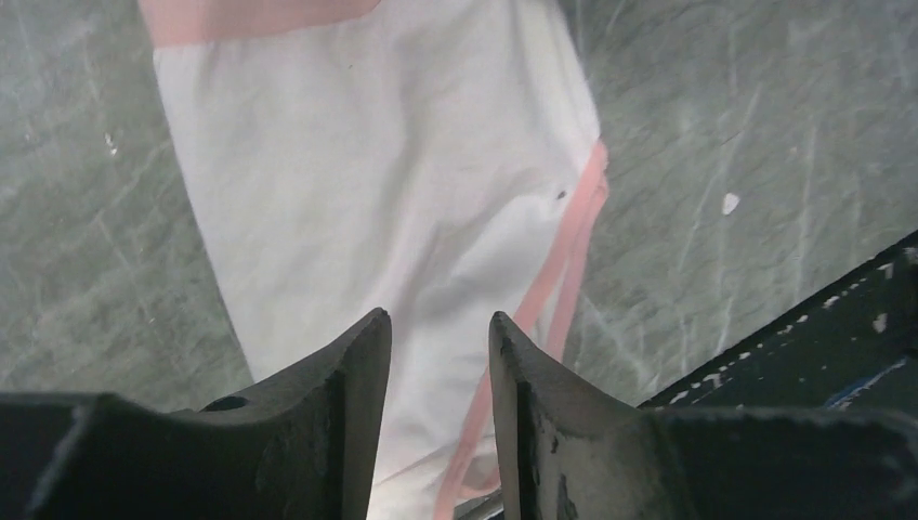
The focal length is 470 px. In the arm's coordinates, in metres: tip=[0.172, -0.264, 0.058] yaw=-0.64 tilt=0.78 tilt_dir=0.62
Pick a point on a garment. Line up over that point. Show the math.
Garment: at (383, 127)
Spot straight below the gripper: (411, 289)
Gap right in the image ≈ -0.011 m
Gap up in the image ≈ 0.064 m
Image right, in the arm's axes = (cos(yaw), sin(yaw)) = (cos(-0.64), sin(-0.64)) = (0.802, -0.597)
Image up, in the arm's axes = (-sin(yaw), cos(yaw)) = (0.597, 0.802)
Move = gap right × image right + gap up × image up = -0.011 × (0.802, -0.597) + 0.064 × (0.597, 0.802) = (0.029, 0.058) m
New position = tip + move = (0.172, -0.264) + (0.029, 0.058) = (0.201, -0.206) m
Length of the move = √(0.029² + 0.058²) = 0.065 m
Lined up before the move (within 0.02 m)? 0.065 ≥ 0.02, so no
